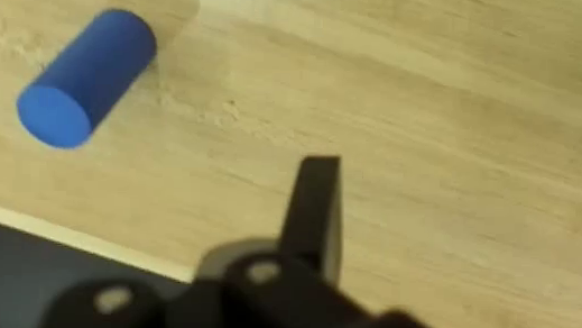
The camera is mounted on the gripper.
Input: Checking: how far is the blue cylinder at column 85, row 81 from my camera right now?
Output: 42.4 centimeters
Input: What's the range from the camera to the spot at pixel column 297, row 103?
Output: 47.4 centimeters
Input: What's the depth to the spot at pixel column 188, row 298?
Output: 12.1 centimeters
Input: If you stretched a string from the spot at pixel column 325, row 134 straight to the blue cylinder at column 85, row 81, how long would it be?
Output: 13.5 centimeters
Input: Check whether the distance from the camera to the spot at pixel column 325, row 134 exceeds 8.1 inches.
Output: Yes
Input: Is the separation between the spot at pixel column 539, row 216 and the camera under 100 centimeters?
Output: Yes
